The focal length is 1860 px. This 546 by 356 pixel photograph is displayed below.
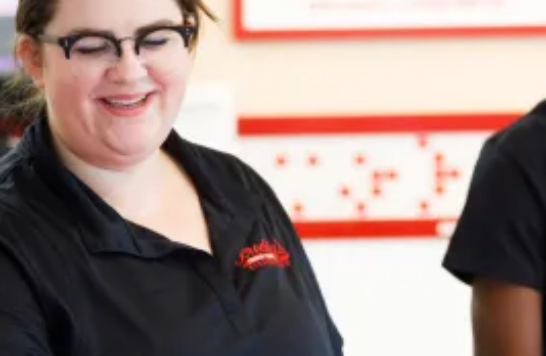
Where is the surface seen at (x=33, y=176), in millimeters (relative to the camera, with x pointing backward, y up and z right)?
(-2362, 1, -304)

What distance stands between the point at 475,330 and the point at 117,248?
3.03 ft

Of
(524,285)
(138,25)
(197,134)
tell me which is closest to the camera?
(138,25)

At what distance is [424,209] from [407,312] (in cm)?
26

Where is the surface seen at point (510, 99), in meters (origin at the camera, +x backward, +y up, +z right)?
(-4.79, 0.20, 0.61)

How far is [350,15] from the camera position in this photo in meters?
4.77

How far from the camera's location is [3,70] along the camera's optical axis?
469 centimetres

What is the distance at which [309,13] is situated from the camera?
4.76 metres

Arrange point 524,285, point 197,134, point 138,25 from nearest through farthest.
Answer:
point 138,25 < point 524,285 < point 197,134

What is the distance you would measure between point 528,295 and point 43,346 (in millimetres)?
1044

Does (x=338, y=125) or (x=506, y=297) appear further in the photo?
(x=338, y=125)

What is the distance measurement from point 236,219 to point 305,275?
13cm

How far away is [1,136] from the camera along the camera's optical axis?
4678 mm

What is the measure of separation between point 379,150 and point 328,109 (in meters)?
0.17

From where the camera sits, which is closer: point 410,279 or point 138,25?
point 138,25

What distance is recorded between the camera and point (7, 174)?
2365mm

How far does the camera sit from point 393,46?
15.7 feet

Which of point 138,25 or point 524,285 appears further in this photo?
point 524,285

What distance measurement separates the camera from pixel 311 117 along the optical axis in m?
4.76

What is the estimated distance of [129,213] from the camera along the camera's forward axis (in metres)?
2.39

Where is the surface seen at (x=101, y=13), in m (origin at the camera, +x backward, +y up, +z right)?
(-2.28, 0.20, -0.21)

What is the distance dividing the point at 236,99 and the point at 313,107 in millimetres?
200

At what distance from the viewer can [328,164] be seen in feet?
15.6
